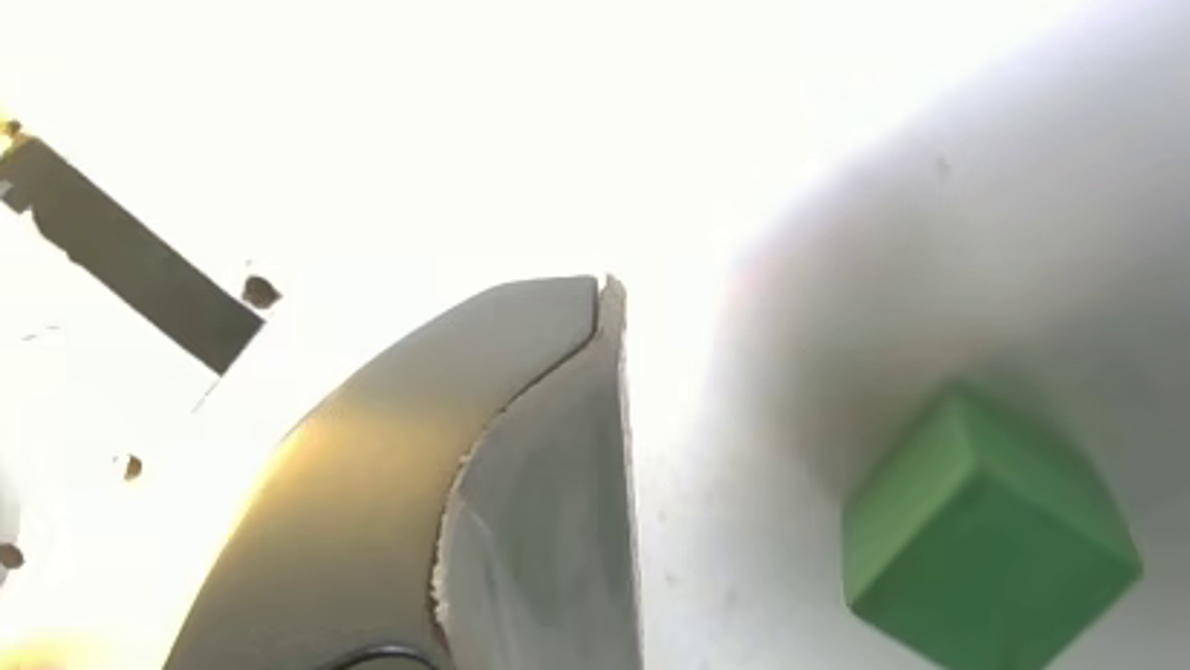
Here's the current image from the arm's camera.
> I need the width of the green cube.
5.2 cm
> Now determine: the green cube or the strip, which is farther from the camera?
The strip
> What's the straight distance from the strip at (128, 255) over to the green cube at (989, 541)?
19.5 cm
